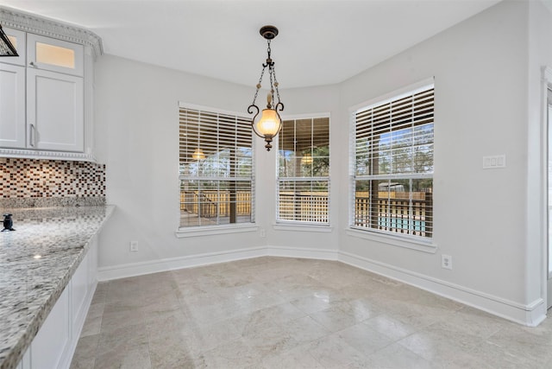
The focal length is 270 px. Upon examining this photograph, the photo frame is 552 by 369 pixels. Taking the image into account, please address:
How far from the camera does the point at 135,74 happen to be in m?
3.49

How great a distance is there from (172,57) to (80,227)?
2.53 m

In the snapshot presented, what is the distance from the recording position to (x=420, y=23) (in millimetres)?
2742

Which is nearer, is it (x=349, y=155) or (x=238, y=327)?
(x=238, y=327)

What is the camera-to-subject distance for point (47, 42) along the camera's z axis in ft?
8.95

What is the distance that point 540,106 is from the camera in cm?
242

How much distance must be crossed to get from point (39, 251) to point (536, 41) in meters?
3.79

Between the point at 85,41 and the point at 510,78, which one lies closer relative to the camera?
the point at 510,78

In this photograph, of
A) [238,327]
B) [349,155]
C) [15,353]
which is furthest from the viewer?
[349,155]

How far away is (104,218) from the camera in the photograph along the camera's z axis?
222 centimetres

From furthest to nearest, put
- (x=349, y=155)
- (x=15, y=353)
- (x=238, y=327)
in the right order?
(x=349, y=155)
(x=238, y=327)
(x=15, y=353)

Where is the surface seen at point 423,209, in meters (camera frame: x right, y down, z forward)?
(1.69, 0.29, 3.13)

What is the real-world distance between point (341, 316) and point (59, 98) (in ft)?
11.4

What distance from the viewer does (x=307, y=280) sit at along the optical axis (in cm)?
332

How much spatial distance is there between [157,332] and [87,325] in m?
0.62

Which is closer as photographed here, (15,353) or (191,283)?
(15,353)

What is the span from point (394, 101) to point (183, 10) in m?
2.60

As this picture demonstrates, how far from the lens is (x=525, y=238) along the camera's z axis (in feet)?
7.54

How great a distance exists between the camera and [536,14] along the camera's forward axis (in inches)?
93.1

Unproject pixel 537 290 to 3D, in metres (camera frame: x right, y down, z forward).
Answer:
(2.31, 0.94, 2.40)

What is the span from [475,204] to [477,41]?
1557 mm

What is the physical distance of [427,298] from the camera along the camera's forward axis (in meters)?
2.81

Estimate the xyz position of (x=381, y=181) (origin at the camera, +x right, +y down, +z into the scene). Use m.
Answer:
(1.41, -0.05, 3.64)
